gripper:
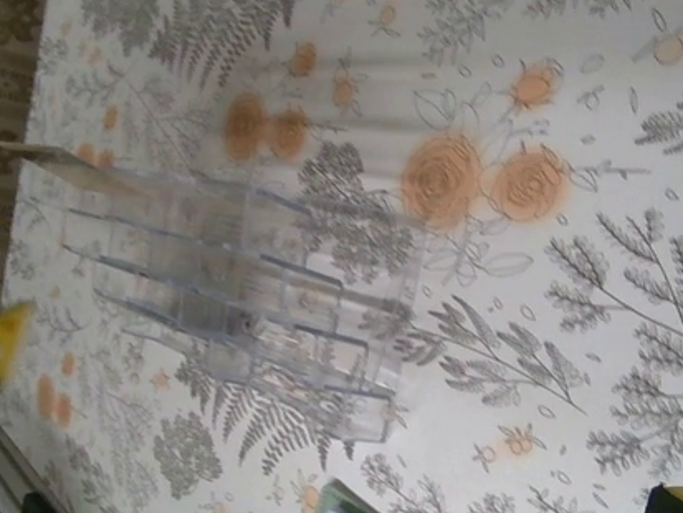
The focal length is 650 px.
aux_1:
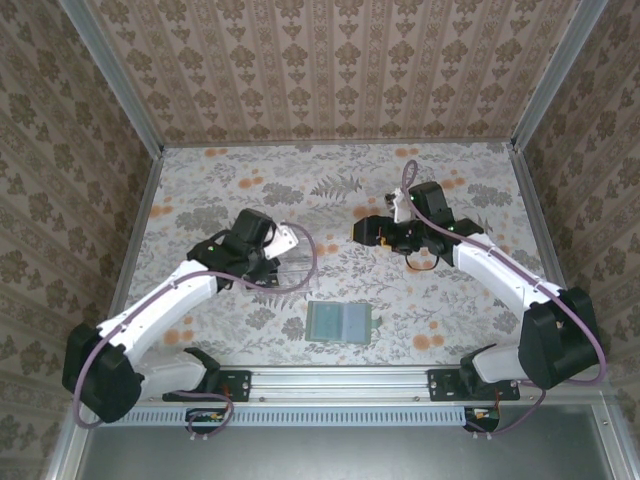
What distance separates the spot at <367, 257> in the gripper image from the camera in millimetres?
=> 304
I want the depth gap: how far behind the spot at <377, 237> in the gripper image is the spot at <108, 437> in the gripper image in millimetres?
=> 164
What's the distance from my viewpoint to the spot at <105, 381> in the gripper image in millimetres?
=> 476
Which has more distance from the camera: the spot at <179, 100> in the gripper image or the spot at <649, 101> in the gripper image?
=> spot at <179, 100> in the gripper image
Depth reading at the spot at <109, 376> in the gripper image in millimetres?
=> 470
